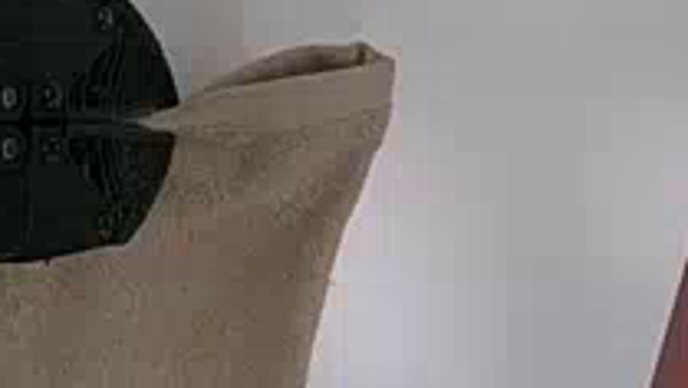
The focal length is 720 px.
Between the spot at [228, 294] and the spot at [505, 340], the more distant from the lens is the spot at [505, 340].
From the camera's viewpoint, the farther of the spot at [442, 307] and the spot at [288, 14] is the spot at [442, 307].
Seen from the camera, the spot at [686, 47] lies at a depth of 444 millimeters.
